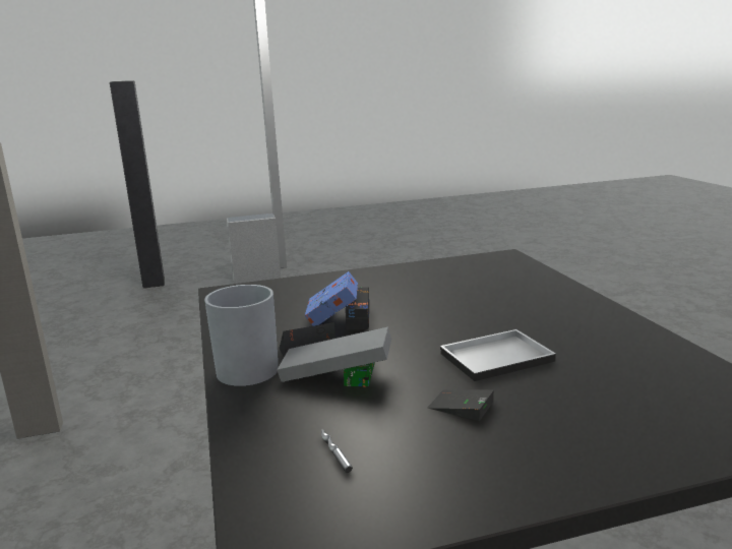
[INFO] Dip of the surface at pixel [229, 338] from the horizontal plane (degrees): 89
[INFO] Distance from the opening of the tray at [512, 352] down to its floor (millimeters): 10
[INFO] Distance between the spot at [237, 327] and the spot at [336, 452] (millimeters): 249
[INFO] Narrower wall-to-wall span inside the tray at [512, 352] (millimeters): 95
